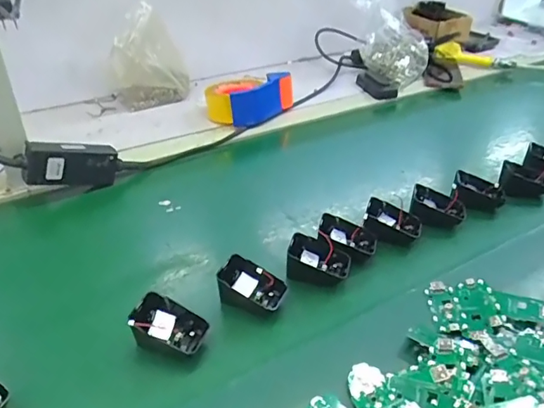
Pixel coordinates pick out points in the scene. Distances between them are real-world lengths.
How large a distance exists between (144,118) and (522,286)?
25.87 inches

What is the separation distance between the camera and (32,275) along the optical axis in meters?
0.71

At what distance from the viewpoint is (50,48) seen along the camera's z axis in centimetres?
90.0

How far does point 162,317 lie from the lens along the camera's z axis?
465 mm

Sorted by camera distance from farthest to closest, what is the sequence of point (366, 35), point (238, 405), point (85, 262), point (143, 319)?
1. point (366, 35)
2. point (85, 262)
3. point (143, 319)
4. point (238, 405)

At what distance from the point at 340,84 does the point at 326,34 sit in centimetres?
14.6

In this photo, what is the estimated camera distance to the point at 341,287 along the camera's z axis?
1.742ft

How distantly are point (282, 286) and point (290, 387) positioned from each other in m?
0.11

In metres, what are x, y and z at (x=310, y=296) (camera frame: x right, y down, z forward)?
(0.041, 0.099, 0.520)

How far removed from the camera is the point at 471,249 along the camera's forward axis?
1.931 feet

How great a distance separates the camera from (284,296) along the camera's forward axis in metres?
0.50

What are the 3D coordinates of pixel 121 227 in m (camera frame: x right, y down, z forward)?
(-0.230, 0.035, 0.745)

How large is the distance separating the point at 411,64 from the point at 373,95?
0.13 m

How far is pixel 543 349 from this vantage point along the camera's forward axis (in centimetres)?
44.0

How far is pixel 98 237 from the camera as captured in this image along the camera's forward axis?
735 mm

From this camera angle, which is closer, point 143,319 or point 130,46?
point 143,319

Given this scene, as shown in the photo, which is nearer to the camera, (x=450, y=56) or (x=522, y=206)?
(x=522, y=206)

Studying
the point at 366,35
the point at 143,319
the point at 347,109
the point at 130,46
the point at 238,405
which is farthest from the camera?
the point at 366,35

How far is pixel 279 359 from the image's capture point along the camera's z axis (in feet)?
1.48

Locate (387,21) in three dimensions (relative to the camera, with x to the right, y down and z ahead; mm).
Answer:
(250, -395, 1051)

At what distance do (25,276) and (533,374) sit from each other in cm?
65.0

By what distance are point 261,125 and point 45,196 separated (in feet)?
1.20

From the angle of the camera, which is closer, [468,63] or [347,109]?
[347,109]
